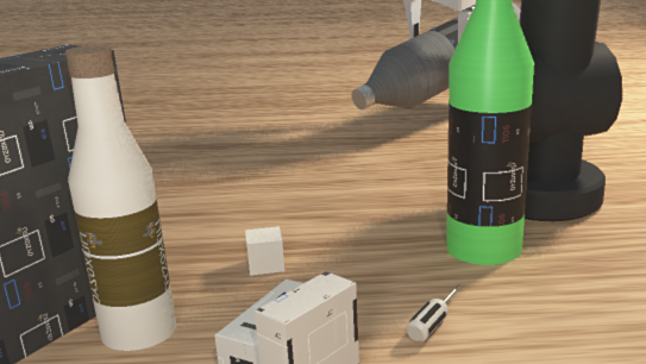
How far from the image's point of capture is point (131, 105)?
1.330 meters

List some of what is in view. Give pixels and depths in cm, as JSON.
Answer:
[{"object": "box", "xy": [308, 346], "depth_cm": 49.0}, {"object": "screwdriver", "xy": [428, 318], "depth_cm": 58.2}, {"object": "bottle", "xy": [117, 212], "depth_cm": 55.9}]

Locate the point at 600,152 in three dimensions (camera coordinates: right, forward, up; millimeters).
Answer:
(377, 987, 40)

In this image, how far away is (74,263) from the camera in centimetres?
62.6

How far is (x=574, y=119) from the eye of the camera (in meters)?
0.764

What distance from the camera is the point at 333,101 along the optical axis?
1.298m

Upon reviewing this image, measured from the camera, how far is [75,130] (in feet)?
1.996

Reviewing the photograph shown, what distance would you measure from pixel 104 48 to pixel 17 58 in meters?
0.097

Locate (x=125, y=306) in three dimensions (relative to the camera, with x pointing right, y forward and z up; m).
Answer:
(-0.152, 0.586, -0.096)

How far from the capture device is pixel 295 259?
0.734m

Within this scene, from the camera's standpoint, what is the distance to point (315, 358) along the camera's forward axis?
1.634 ft

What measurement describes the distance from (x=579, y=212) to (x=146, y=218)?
1.504 feet

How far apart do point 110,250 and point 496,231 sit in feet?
1.125

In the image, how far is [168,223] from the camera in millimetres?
838
